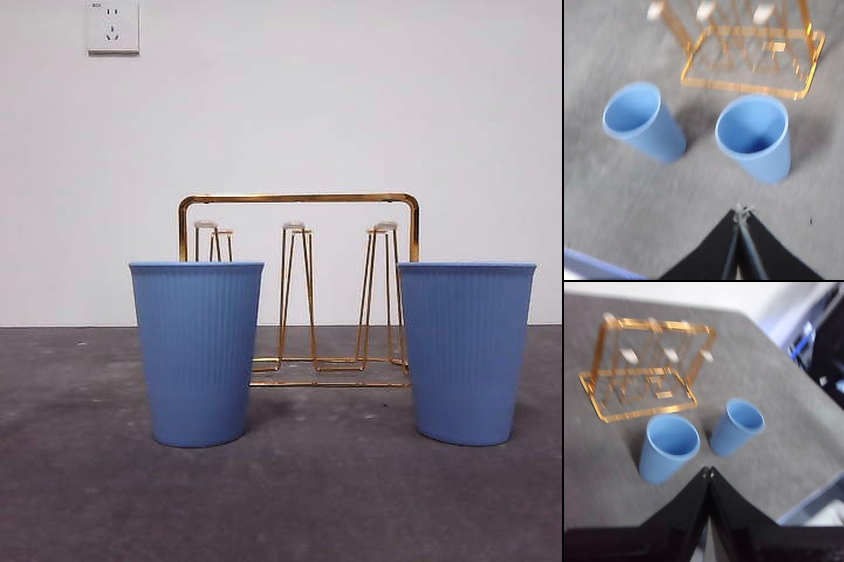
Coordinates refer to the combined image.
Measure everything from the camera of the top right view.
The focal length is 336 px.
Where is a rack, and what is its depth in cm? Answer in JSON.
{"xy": [745, 42], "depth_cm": 58.6}
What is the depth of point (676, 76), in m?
0.593
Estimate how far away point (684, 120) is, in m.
0.542
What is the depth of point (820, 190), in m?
0.427
